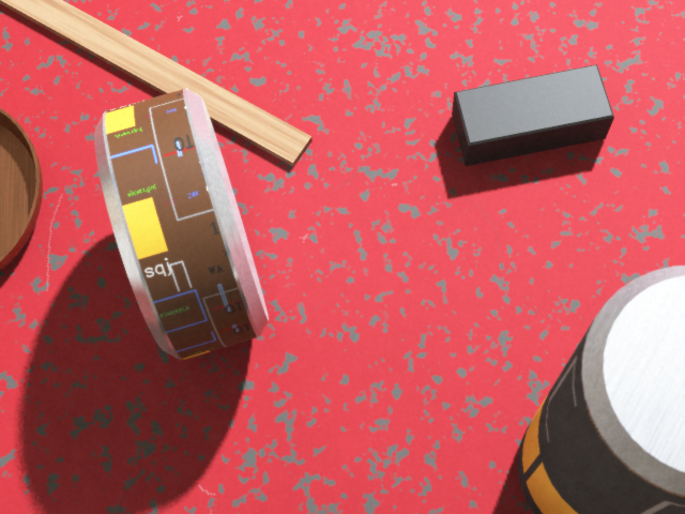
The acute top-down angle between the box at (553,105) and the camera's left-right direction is 11°.
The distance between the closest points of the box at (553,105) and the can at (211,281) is 9 cm.
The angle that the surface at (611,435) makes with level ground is 45°.
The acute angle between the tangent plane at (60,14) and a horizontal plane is 0°.
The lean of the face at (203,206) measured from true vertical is 68°.
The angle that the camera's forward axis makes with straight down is 21°.
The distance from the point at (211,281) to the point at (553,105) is 15 cm.
